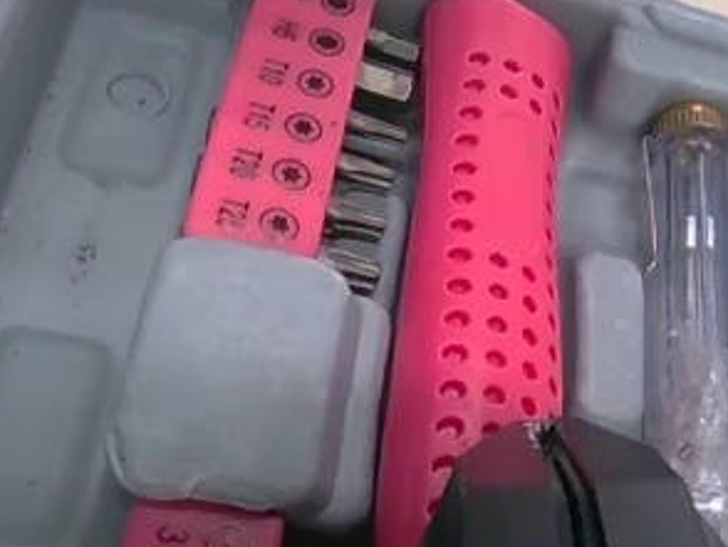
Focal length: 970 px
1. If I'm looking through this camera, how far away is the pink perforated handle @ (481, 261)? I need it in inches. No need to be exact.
5 in from the camera.
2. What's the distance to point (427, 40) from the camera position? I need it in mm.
It's 138 mm away.
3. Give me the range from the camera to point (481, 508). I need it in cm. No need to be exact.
8 cm.
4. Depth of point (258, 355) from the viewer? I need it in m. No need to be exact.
That's 0.10 m.
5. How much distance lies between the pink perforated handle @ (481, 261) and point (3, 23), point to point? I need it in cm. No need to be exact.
approx 6 cm
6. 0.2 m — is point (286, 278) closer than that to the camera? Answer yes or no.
Yes.
